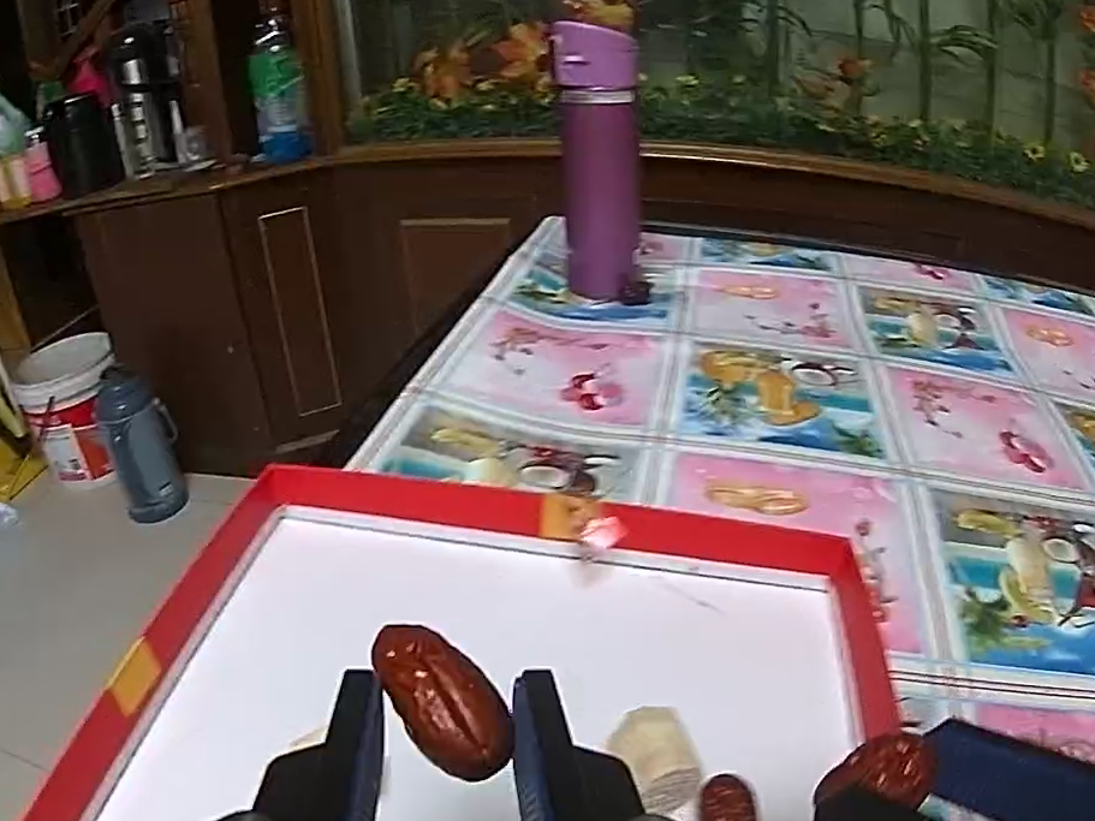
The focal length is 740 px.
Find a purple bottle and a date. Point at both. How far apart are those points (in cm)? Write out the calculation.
Purple bottle: at (593, 57), depth ≈ 45.2 cm
Date: at (452, 713), depth ≈ 11.4 cm
Difference across the image ≈ 37.3 cm
Depth difference = 45.2 - 11.4 = 33.8 cm
Straight-line distance = √(difference across the image² + depth difference²) = √(37.3² + 33.8²) = 50.3 cm
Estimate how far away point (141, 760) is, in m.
0.24
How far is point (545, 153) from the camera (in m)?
1.23
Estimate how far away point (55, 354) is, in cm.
173.4
